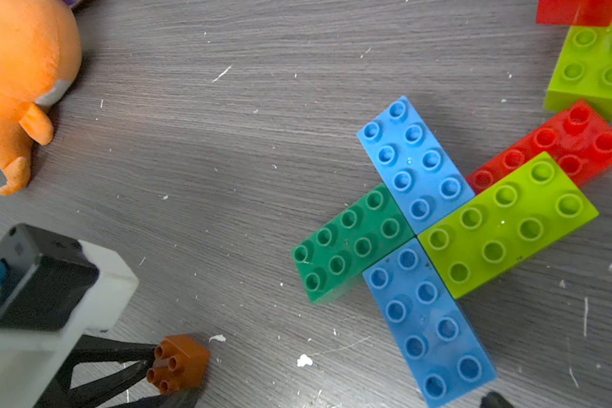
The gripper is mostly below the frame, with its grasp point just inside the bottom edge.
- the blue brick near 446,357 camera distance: 14 cm
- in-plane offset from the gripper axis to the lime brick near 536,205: right: 8 cm and up: 3 cm
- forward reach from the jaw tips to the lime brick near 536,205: 6 cm
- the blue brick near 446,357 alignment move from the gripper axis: right: 4 cm and down: 2 cm
